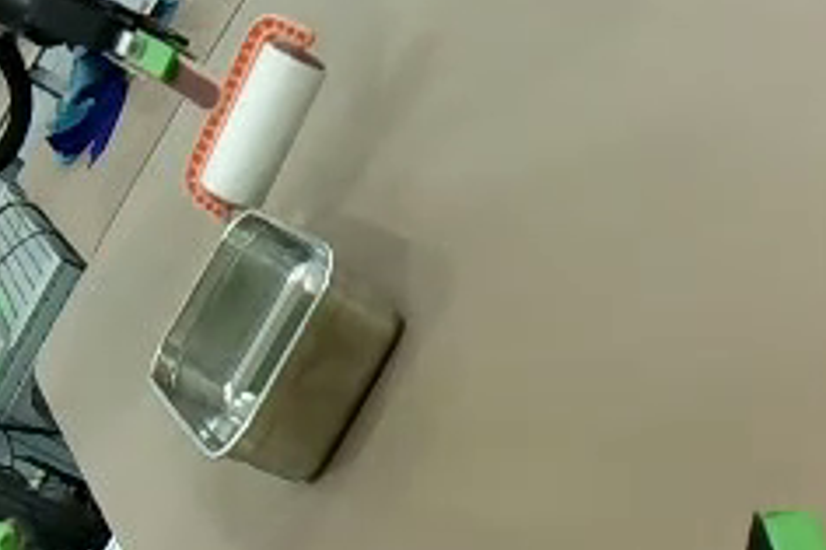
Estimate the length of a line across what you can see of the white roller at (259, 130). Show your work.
Actual size ≈ 9.8 cm
Edge pixels: (227, 200), (294, 57)
Size in pixels = sqrt((294 - 227)^2 + (200 - 57)^2) = 158 px
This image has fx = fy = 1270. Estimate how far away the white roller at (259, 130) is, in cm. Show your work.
Depth = focal length * actual size / size in pixels = 1270 * 9.8 / 158 = 78.8 cm
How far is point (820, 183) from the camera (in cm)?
46.5
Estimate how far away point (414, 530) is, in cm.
56.3
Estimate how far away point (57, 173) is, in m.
2.740
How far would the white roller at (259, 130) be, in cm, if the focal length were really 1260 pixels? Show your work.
Depth = focal length * actual size / size in pixels = 1260 * 9.8 / 158 = 78.2 cm
